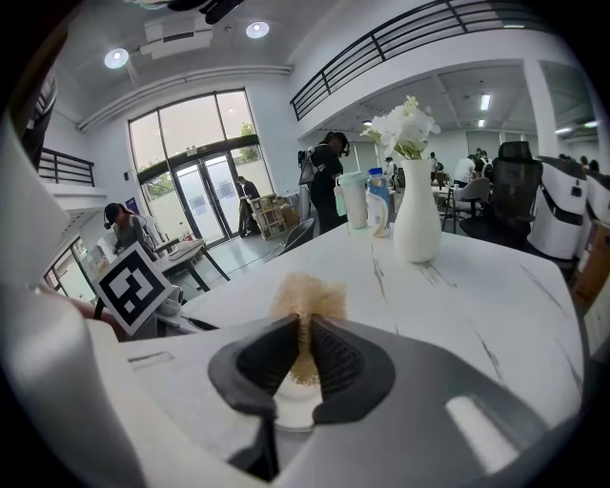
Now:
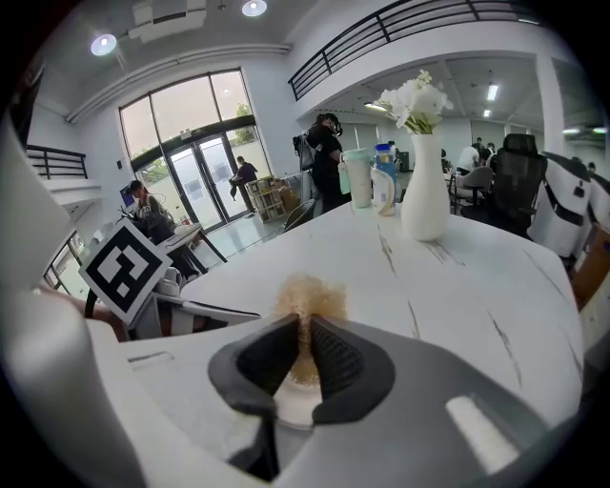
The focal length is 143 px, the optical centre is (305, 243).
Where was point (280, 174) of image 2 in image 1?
[282, 192]
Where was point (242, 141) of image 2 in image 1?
[246, 159]
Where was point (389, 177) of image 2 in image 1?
[382, 200]
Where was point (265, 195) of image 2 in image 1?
[267, 213]
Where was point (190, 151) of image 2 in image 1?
[195, 167]
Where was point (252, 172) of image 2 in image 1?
[254, 191]
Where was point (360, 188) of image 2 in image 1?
[356, 210]
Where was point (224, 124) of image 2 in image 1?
[229, 142]
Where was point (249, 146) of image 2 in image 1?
[252, 164]
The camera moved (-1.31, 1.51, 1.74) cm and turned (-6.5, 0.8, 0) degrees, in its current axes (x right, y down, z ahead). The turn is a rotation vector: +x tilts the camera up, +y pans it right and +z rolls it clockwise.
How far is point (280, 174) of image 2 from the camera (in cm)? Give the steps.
In image 1: (282, 192)
Lens distortion: small
With the camera's turn undone = (282, 192) rotated by (6.5, -0.8, 0) degrees = (279, 173)
Shift in x = 279 - 280 = -1 px, too small to triangulate
Depth ≈ 386.8 cm
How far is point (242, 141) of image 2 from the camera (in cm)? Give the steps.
In image 1: (246, 159)
Lens distortion: too large to triangulate
Depth ≈ 333.1 cm
